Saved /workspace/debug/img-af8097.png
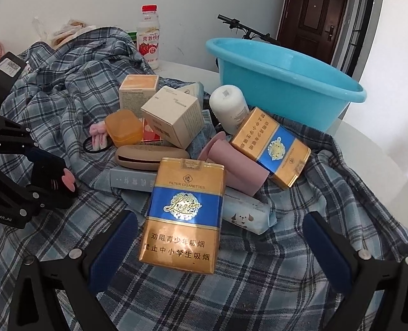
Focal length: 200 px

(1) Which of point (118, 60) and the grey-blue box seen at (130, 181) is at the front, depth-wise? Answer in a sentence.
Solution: The grey-blue box seen at (130, 181) is the nearer one.
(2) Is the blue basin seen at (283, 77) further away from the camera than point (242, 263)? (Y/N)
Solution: Y
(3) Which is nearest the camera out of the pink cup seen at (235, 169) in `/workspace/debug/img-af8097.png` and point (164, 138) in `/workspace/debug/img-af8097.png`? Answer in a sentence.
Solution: The pink cup seen at (235, 169) in `/workspace/debug/img-af8097.png` is nearer.
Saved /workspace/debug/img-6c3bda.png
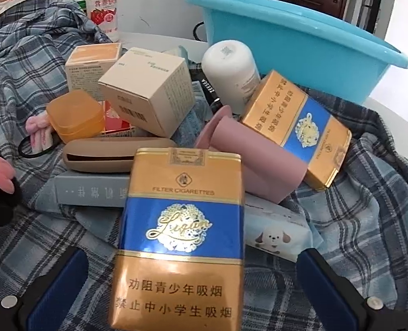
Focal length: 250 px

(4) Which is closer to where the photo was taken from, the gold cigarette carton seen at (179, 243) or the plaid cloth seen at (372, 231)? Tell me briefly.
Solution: Looks like the gold cigarette carton.
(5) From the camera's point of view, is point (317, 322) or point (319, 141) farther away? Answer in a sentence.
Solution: Point (319, 141) lies farther out.
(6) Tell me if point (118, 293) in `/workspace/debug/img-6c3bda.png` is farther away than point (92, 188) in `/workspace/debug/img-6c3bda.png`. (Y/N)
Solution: N
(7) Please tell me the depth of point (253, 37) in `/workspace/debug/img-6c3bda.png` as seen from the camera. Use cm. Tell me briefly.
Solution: 20.4 centimetres or so.
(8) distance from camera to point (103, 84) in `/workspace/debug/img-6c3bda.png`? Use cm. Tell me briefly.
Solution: 15.8 centimetres, roughly.
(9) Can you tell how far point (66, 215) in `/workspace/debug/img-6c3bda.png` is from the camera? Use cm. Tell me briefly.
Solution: Maybe 14.4 centimetres.
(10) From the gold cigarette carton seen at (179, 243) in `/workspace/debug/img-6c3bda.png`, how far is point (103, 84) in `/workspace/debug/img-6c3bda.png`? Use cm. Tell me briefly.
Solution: About 12.5 centimetres.
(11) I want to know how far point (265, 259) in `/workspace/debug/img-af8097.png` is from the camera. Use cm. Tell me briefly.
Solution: Depth: 16.2 centimetres.
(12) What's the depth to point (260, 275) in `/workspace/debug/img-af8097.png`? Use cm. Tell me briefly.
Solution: 15.1 centimetres or so.
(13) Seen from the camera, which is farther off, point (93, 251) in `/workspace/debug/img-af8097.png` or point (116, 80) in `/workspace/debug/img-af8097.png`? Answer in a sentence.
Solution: Point (116, 80) in `/workspace/debug/img-af8097.png` is further.
